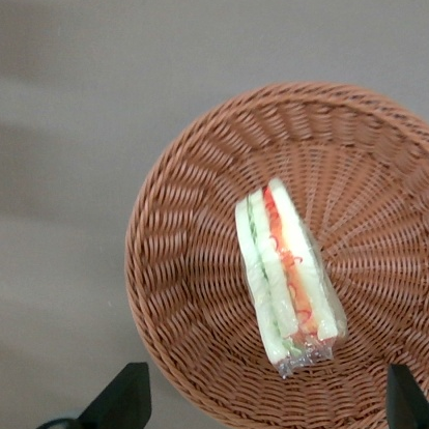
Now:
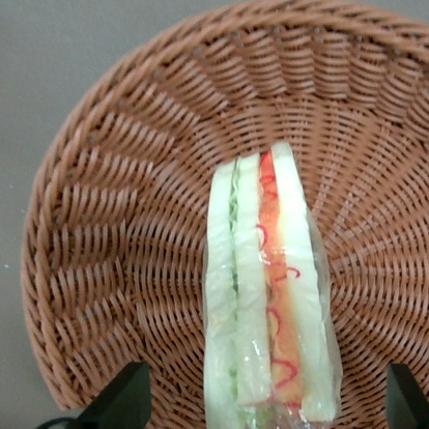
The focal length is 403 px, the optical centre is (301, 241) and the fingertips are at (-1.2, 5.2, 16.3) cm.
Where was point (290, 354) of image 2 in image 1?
[305, 305]
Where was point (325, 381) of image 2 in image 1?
[328, 316]
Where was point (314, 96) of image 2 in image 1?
[289, 140]
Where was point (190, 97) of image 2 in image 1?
[208, 163]
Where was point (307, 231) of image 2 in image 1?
[302, 233]
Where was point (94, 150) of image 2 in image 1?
[157, 212]
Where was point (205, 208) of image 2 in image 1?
[234, 233]
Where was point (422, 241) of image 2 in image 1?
[385, 221]
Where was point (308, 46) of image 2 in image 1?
[277, 113]
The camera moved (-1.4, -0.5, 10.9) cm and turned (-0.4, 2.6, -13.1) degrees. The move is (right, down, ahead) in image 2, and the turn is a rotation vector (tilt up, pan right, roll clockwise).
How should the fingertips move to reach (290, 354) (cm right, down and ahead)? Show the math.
Same point in image 1: (305, 305)
Lens distortion: small
Without the rotation = (305, 305) rotated by (0.4, -2.6, 13.1) degrees = (273, 299)
Disparity in y = 299 - 354 = -55 px
Pixels from centre = 299 - 241 = 58 px
Depth = (focal length * move down - pixels from centre * move ahead) / disparity = (403 * (-0.5) - 58 * 10.9) / (-55) = (-201.5 - 632.2) / (-55) = -833.7 / (-55) = 15.2 cm
Right of the camera = (x - centre x) * depth / focal length = (290 - 301) * 15.2 / 403 = -0.4 cm
Down from the camera = (y - centre y) * depth / focal length = (354 - 241) * 15.2 / 403 = 4.3 cm
Offset = (right, down, depth) - fingertips = (-0.4, 4.3, 15.2) - (-1.2, 5.2, 16.3) = (0.8, -0.9, -1.1) cm
Is that point where the fingertips would close? maybe
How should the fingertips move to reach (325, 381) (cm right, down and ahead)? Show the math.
Same point in image 1: (328, 316)
Lens distortion: small
Without the rotation = (328, 316) rotated by (0.4, -2.6, 13.1) degrees = (292, 315)
Disparity in y = 315 - 381 = -66 px
Pixels from centre = 315 - 241 = 74 px
Depth = (focal length * move down - pixels from centre * move ahead) / disparity = (403 * (-0.5) - 74 * 10.9) / (-66) = (-201.5 - 806.6) / (-66) = -1008.1 / (-66) = 15.3 cm
Right of the camera = (x - centre x) * depth / focal length = (325 - 301) * 15.3 / 403 = 0.9 cm
Down from the camera = (y - centre y) * depth / focal length = (381 - 241) * 15.3 / 403 = 5.3 cm
Offset = (right, down, depth) - fingertips = (0.9, 5.3, 15.3) - (-1.2, 5.2, 16.3) = (2.1, 0.1, -1.0) cm
Is that point where the fingertips would close? maybe
